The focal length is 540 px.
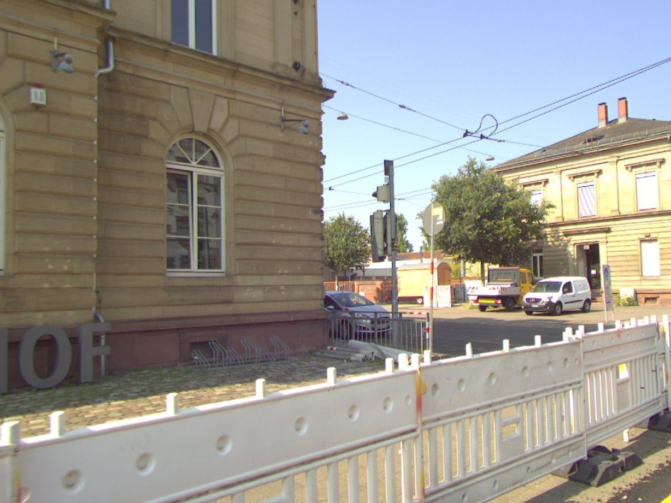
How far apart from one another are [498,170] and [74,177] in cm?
3550

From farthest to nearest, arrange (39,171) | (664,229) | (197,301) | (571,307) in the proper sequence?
(664,229)
(571,307)
(197,301)
(39,171)

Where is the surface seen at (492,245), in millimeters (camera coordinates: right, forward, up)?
(9531, 32875, 358)

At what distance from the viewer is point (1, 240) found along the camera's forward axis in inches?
323

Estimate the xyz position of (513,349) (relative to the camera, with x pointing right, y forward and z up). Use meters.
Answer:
(4.13, 12.57, -2.20)

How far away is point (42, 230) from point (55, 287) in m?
0.86

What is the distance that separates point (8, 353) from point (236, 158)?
5535 millimetres

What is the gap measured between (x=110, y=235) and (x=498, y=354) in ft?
27.0

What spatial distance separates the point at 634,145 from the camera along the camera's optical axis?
108 feet

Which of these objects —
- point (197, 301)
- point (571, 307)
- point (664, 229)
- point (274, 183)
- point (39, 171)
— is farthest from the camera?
point (664, 229)

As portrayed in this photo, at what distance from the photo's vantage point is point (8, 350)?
7.91 metres

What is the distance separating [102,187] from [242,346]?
395cm

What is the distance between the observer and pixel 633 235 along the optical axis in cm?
3294

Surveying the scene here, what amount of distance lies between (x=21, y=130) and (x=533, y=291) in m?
24.1

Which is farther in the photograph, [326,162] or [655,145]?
[655,145]

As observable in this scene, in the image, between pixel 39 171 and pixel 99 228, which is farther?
pixel 99 228

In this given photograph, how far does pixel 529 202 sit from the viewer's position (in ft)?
104

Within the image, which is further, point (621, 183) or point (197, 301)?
point (621, 183)

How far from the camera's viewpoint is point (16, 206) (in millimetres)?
8140

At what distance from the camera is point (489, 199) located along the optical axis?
31.7 metres

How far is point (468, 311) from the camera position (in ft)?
101

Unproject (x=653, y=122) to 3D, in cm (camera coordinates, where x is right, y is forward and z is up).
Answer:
(2002, 3414, 782)

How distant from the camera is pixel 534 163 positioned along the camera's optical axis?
3779 cm
